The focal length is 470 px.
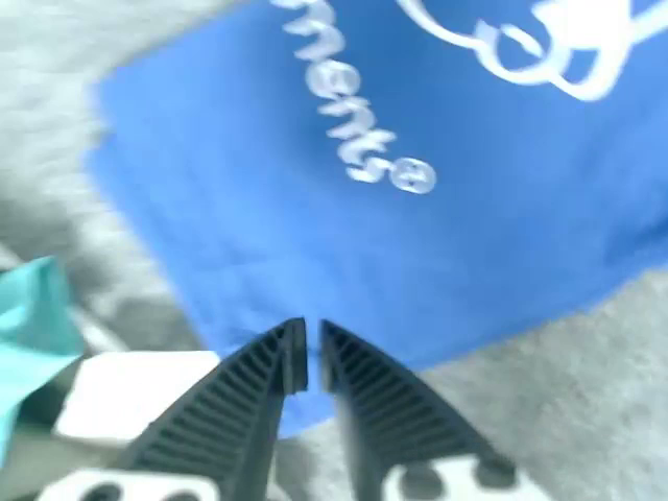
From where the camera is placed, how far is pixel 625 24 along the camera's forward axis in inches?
6.65

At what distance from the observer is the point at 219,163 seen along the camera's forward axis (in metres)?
0.19

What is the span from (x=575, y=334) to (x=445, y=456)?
0.14 meters

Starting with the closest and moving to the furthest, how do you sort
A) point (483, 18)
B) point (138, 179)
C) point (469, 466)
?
1. point (469, 466)
2. point (483, 18)
3. point (138, 179)

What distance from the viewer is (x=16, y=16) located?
17.7 centimetres

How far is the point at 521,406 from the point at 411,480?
155 millimetres

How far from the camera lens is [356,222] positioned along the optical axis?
19.1 cm

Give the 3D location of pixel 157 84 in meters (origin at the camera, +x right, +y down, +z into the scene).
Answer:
(-0.067, -0.064, 0.181)

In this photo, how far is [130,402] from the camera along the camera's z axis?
186 millimetres

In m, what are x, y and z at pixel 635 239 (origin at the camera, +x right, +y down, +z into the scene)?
(0.120, -0.005, 0.187)

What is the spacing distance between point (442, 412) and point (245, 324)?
0.412ft

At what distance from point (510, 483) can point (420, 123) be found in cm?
13.7

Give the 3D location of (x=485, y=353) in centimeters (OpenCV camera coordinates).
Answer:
(6.6, 4.3, 20.2)

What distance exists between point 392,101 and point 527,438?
15.7 cm

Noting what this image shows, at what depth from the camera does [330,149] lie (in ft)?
0.60

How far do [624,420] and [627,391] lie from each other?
0.01 meters

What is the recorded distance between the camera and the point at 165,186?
190mm

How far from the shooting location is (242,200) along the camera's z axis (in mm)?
190

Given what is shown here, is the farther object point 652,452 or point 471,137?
point 652,452

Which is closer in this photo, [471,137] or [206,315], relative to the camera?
[471,137]

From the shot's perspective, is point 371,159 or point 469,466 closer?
point 469,466

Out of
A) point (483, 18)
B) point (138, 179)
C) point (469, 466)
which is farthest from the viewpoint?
point (138, 179)

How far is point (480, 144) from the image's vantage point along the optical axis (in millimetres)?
181
